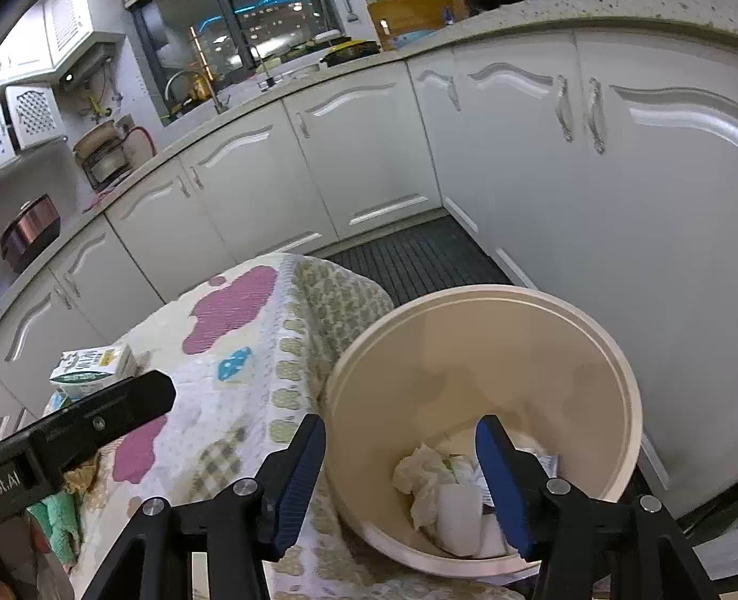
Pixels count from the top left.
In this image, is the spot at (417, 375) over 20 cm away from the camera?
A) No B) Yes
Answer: B) Yes
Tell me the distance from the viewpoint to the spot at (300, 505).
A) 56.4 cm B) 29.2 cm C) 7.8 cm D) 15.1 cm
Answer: C) 7.8 cm
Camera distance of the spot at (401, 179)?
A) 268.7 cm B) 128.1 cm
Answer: B) 128.1 cm
